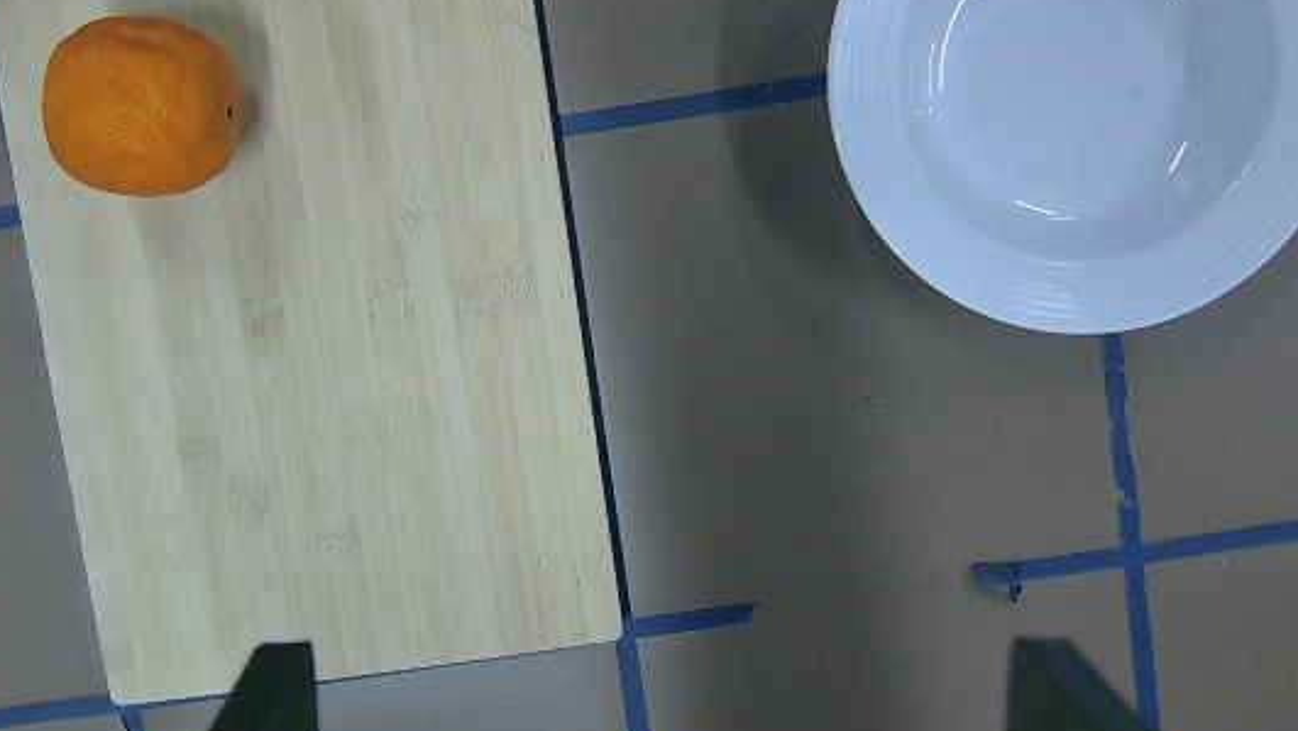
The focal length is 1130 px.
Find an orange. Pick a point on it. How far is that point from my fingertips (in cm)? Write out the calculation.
Where the fingertips would meet: at (651, 669), depth ≈ 16.0 cm
Orange: at (143, 94), depth ≈ 44.1 cm
Forward = object depth − fingertip depth = 44.1 − 16.0 = 28.1 cm
Right of the fingertips ≈ -17.8 cm
Down from the fingertips ≈ -12.2 cm
Straight-line distance = √(forward² + right² + down²) = √(28.1² + (-17.8)² + (-12.2)²) = 35.4 cm
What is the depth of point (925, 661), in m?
0.53
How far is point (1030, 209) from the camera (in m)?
0.51
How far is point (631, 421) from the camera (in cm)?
52.3
